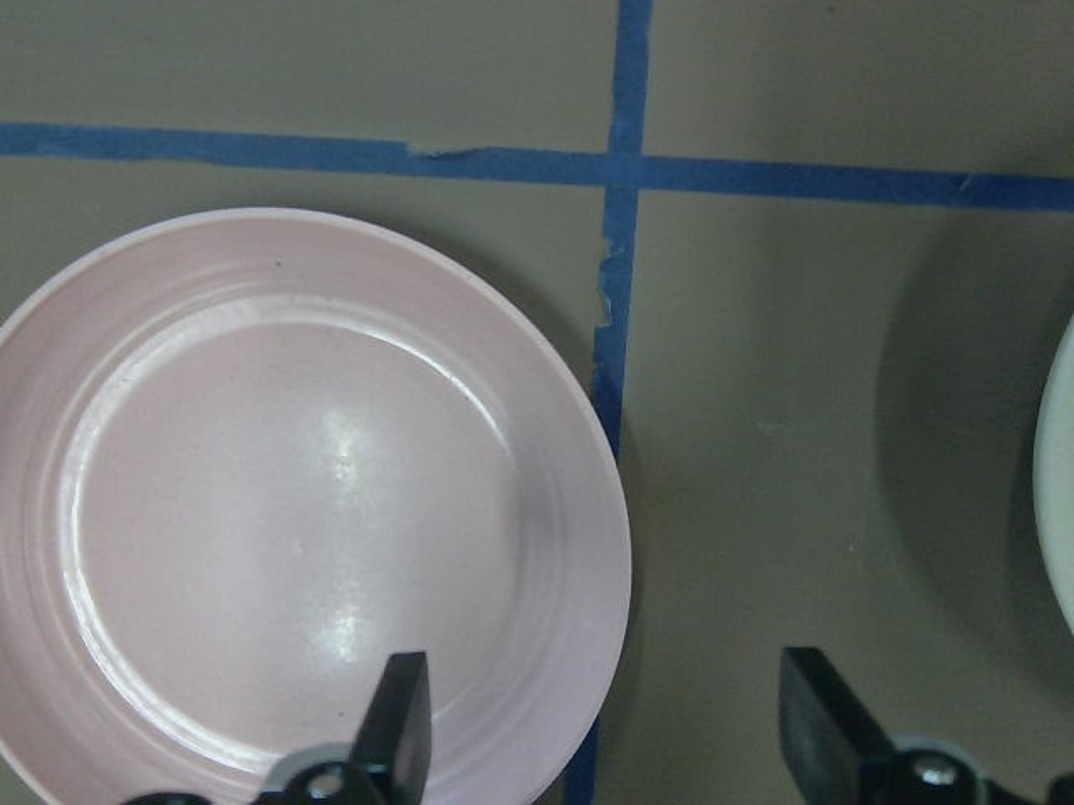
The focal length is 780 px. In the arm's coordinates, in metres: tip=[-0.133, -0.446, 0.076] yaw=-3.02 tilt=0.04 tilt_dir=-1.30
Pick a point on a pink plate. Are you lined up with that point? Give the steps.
Pink plate: at (296, 457)
Going straight down, the gripper lands at: (586, 577)
Gap right in the image ≈ -0.089 m
Gap up in the image ≈ 0.037 m
Image right, in the arm's axes = (cos(yaw), sin(yaw)) = (cos(-3.02), sin(-3.02)) = (-0.993, -0.121)
Image up, in the arm's axes = (-sin(yaw), cos(yaw)) = (0.121, -0.993)
Move = gap right * image right + gap up * image up = -0.089 * (-0.993, -0.121) + 0.037 * (0.121, -0.993) = (0.093, -0.026) m
Target = tip + move = (-0.133, -0.446) + (0.093, -0.026) = (-0.040, -0.472) m
Length of the move = sqrt(0.093^2 + (-0.026)^2) = 0.097 m
Lined up (within 0.02 m)? 0.097 >= 0.02, so no
